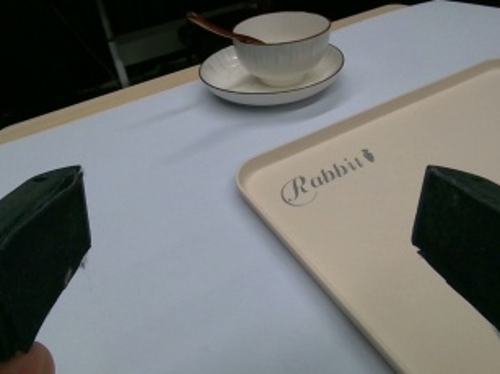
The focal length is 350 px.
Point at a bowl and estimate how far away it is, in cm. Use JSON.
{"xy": [277, 60], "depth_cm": 39.0}
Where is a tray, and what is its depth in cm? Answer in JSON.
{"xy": [331, 187], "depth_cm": 29.6}
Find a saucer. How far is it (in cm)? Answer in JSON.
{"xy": [227, 78], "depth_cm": 47.2}
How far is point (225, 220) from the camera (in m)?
0.286
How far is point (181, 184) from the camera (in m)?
0.329
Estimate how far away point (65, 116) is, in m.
0.520
